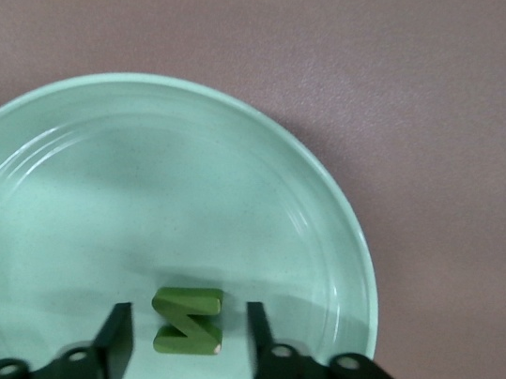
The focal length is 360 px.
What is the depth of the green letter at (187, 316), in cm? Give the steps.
Real span ≈ 2.9 cm
Edges: (187, 288), (187, 353)
Span in pixels = 353 - 288 = 65 px
Depth = focal length · real span / span in pixels = 360 · 2.9 / 65 = 16.1 cm
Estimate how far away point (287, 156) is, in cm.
13.9
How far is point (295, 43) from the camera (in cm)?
14.9
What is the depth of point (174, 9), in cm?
15.1
